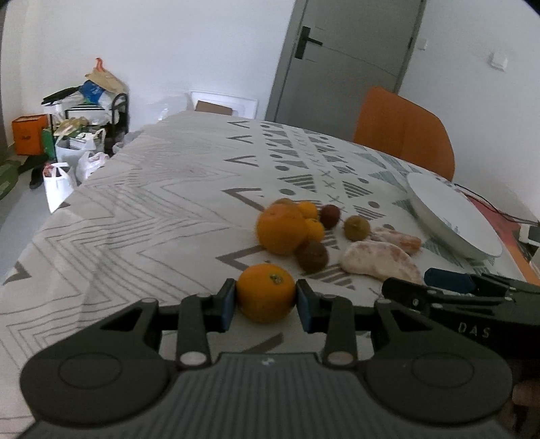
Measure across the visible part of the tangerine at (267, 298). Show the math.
True span ≈ 3.5 cm
Opposite edges: (263, 263), (270, 323)
Span in the image = sqrt((270 - 263)^2 + (323 - 263)^2) = 60 px
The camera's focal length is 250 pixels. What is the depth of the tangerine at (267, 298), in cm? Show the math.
Depth = focal length * true span / span in the image = 250 * 3.5 / 60 = 14.6 cm
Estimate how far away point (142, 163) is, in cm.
27.0
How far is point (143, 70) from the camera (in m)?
1.311
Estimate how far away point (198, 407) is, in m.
0.042
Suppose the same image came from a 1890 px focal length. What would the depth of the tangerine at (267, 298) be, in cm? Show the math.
Depth = focal length * true span / span in the image = 1890 * 3.5 / 60 = 110.2 cm
